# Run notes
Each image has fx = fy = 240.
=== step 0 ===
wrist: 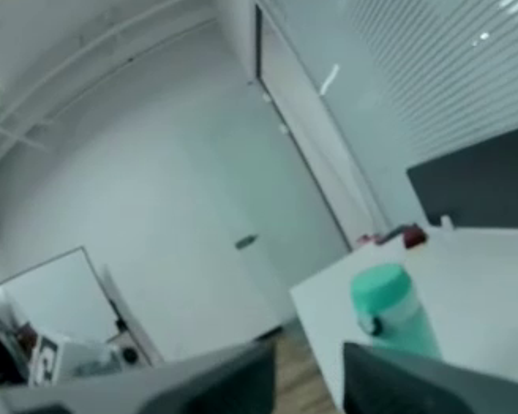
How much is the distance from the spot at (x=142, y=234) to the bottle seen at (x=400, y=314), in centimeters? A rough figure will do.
262
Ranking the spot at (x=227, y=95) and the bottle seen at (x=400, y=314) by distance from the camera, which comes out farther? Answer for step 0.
spot at (x=227, y=95)
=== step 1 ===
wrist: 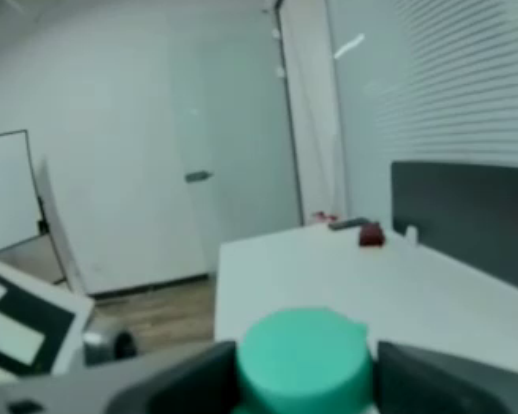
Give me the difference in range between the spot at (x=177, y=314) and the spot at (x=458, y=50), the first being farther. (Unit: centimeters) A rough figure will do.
141
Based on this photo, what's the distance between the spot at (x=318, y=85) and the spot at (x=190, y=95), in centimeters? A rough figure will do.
114
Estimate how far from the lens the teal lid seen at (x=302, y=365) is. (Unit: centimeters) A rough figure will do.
7
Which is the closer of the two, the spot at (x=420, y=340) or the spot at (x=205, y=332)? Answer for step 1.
spot at (x=420, y=340)
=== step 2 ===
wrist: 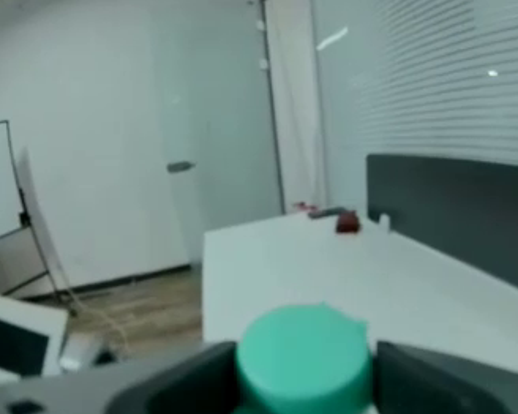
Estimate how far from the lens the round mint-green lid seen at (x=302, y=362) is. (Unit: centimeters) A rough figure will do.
7
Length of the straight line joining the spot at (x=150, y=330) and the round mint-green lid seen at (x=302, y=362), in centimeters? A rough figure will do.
184
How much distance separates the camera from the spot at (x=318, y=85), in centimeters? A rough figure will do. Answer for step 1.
208
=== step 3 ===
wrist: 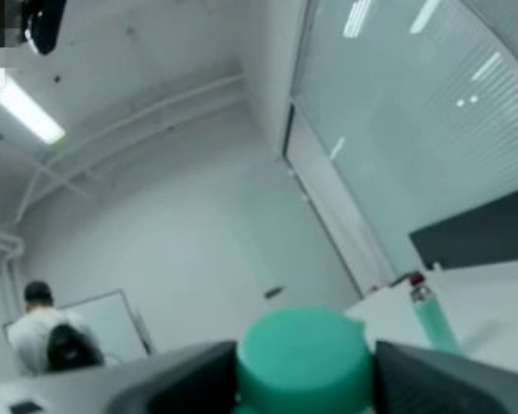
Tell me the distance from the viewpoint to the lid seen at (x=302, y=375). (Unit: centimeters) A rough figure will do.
7
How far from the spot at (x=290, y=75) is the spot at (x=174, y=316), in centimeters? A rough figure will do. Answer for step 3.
266
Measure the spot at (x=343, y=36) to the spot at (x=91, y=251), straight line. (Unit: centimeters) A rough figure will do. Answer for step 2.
265
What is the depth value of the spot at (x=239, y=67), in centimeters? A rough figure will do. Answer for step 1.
183
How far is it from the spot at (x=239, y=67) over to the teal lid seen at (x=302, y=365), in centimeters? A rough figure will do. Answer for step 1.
213
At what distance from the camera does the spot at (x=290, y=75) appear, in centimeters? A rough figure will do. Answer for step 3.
167
